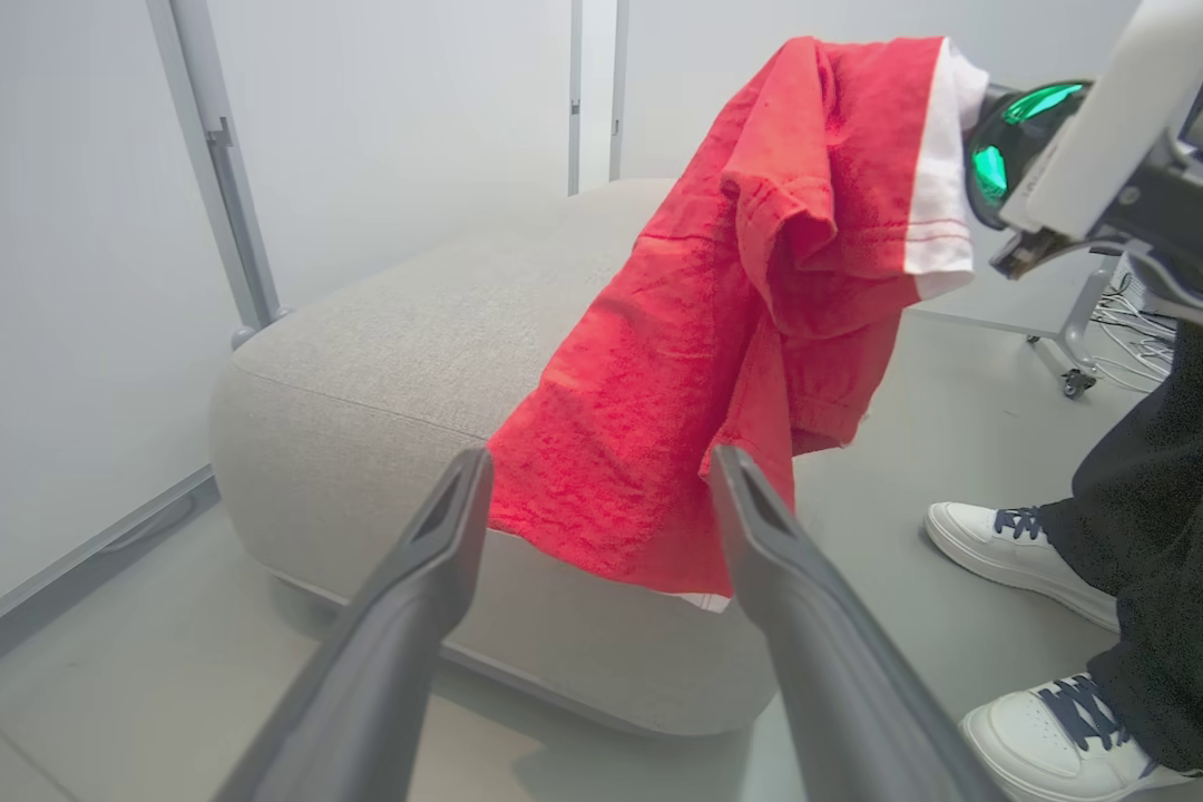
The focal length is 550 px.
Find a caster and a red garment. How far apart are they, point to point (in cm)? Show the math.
Caster: at (1078, 382), depth: about 112.8 cm
Red garment: at (726, 349), depth: about 21.8 cm
Difference across the image: about 95.4 cm
Depth difference = 112.8 - 21.8 = 91.0 cm
Straight-line distance = sqrt(difference across the image^2 + depth difference^2) = sqrt(95.4^2 + 91.0^2) = 131.8 cm
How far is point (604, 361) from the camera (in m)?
0.240
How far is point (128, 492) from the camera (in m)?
0.668
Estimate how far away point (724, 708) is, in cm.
39.7
